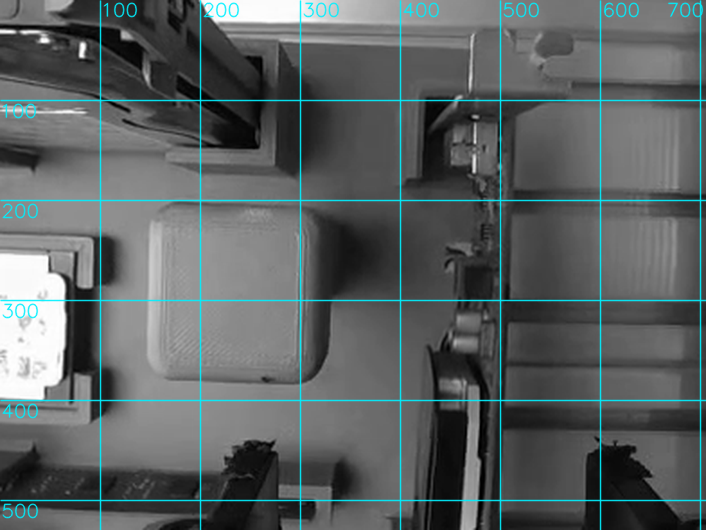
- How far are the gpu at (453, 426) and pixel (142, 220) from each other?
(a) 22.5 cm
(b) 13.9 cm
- b
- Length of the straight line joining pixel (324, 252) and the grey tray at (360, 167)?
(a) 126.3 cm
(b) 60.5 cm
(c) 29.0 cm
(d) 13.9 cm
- d
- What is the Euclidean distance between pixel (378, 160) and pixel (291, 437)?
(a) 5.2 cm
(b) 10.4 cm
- b
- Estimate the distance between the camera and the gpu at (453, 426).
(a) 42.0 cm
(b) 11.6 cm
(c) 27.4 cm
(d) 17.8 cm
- d
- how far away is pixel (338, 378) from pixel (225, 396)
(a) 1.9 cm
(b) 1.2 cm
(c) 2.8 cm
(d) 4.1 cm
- d
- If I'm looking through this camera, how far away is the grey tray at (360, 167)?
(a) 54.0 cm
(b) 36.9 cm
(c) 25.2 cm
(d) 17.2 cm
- c
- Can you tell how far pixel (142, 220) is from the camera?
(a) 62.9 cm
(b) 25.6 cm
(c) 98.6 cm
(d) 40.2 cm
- b
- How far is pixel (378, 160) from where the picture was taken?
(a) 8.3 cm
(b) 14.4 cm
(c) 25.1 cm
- c
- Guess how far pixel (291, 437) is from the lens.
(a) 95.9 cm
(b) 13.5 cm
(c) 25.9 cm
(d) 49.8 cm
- c
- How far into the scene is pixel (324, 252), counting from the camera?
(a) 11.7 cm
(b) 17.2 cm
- a
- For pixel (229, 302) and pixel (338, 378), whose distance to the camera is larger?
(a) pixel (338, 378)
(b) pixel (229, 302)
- a
